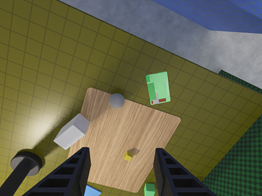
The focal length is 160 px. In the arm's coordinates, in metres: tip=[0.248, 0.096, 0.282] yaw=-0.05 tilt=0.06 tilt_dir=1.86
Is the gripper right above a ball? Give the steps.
Ball: at (116, 100)
Where the gripper would land: (127, 63)
Offset right in the picture ~ -0.023 m
Offset up in the picture ~ -0.083 m
Picture right, in the arm's axes = (cos(yaw), sin(yaw)) = (cos(-0.05), sin(-0.05)) = (0.999, -0.050)
Picture up, in the arm's axes = (-sin(yaw), cos(yaw)) = (0.050, 0.999)
Move = offset right * picture right + offset up * picture up = -0.023 * (0.999, -0.050) + (-0.083) * (0.050, 0.999) = (-0.027, -0.082) m
Goal = tip + move = (0.248, 0.096) + (-0.027, -0.082) = (0.221, 0.014) m
Length of the move = sqrt((-0.027)**2 + (-0.082)**2) = 0.086 m
Lined up (within 0.02 m)? 0.086 >= 0.02, so no
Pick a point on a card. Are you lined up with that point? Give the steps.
Card: at (158, 87)
Where the gripper would land: (127, 63)
Offset right in the picture ~ 0.084 m
Offset up in the picture ~ -0.060 m
Picture right, in the arm's axes = (cos(yaw), sin(yaw)) = (cos(-0.05), sin(-0.05)) = (0.999, -0.050)
Picture up, in the arm's axes = (-sin(yaw), cos(yaw)) = (0.050, 0.999)
Move = offset right * picture right + offset up * picture up = 0.084 * (0.999, -0.050) + (-0.060) * (0.050, 0.999) = (0.081, -0.064) m
Goal = tip + move = (0.248, 0.096) + (0.081, -0.064) = (0.329, 0.032) m
Length of the move = sqrt(0.081**2 + (-0.064)**2) = 0.103 m
Lined up (within 0.02 m)? 0.103 >= 0.02, so no
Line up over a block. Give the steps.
Block: at (72, 131)
Where the gripper would land: (127, 63)
Offset right in the picture ~ -0.134 m
Offset up in the picture ~ -0.164 m
Picture right, in the arm's axes = (cos(yaw), sin(yaw)) = (cos(-0.05), sin(-0.05)) = (0.999, -0.050)
Picture up, in the arm's axes = (-sin(yaw), cos(yaw)) = (0.050, 0.999)
Move = offset right * picture right + offset up * picture up = -0.134 * (0.999, -0.050) + (-0.164) * (0.050, 0.999) = (-0.142, -0.157) m
Goal = tip + move = (0.248, 0.096) + (-0.142, -0.157) = (0.106, -0.061) m
Length of the move = sqrt((-0.142)**2 + (-0.157)**2) = 0.212 m
Lined up before the move (within 0.02 m)? 0.212 >= 0.02, so no
